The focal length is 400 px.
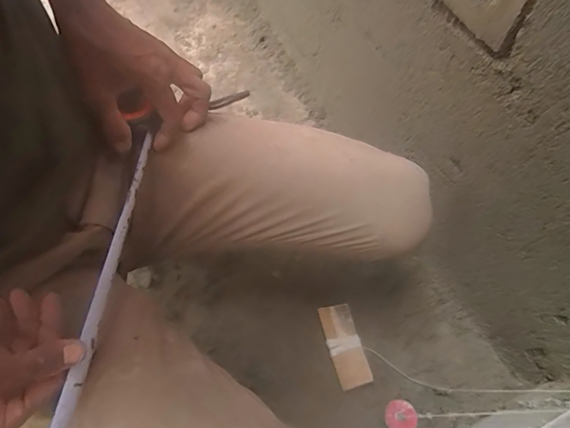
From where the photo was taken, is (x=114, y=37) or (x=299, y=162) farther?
(x=299, y=162)

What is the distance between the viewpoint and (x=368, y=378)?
60.8 cm

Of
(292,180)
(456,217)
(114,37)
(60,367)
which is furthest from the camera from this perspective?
(456,217)

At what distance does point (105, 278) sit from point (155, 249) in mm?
115

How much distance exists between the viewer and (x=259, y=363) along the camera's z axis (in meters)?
0.645

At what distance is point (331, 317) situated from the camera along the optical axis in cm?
65.5

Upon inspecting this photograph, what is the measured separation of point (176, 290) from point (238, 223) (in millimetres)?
303

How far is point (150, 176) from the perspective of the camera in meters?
0.464

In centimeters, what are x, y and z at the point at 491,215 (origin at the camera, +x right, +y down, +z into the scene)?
(26.4, 0.2, 51.8)

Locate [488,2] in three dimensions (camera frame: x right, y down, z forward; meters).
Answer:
(0.202, -0.209, 0.401)

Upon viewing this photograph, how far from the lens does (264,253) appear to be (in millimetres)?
718

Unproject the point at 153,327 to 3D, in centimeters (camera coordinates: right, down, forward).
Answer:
(-14.0, 12.1, 43.2)

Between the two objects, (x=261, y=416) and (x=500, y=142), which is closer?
(x=261, y=416)

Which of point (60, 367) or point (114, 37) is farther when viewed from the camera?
point (114, 37)

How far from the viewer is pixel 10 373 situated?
29.3 cm

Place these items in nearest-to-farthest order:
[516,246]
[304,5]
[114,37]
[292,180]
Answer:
[114,37], [292,180], [516,246], [304,5]

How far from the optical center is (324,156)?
1.477ft

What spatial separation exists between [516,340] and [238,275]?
43.2 centimetres

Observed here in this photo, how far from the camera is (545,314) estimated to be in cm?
49.0

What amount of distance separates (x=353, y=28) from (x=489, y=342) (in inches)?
21.44

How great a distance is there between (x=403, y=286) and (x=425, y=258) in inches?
2.53

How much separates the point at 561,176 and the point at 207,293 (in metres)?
0.531

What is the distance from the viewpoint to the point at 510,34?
0.389 metres
